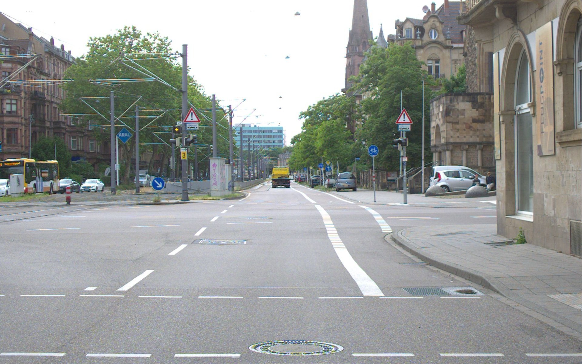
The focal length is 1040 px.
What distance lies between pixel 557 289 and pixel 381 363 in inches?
211

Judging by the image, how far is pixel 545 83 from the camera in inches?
724

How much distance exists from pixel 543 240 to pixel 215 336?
1064 cm

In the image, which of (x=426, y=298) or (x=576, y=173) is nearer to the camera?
(x=426, y=298)

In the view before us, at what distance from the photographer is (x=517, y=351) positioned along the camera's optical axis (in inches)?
338

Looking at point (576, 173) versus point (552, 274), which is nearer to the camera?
point (552, 274)

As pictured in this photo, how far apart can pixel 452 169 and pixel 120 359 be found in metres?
57.4

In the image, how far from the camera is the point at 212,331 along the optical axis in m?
9.58

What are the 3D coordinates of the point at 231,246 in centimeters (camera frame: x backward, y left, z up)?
(-2157, 120, -140)

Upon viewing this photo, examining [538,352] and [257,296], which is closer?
[538,352]

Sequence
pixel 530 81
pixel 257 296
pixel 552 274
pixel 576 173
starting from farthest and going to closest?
1. pixel 530 81
2. pixel 576 173
3. pixel 552 274
4. pixel 257 296

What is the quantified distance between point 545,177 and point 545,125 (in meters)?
0.92

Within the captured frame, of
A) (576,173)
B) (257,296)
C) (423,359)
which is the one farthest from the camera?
(576,173)

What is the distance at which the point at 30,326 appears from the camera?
972 centimetres

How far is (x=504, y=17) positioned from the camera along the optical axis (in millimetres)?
21468

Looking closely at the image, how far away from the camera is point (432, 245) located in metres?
21.1

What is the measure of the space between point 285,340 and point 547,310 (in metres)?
3.48

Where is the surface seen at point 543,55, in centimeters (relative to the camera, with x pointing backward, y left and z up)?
(-1831, -449, 215)

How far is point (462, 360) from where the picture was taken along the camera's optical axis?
8.19 m

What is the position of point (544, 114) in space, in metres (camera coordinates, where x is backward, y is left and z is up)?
(-18.45, -4.54, 1.12)

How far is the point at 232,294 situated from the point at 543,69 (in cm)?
860

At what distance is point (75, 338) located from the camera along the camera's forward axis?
29.6 ft

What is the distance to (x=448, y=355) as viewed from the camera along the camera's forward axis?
8408 mm
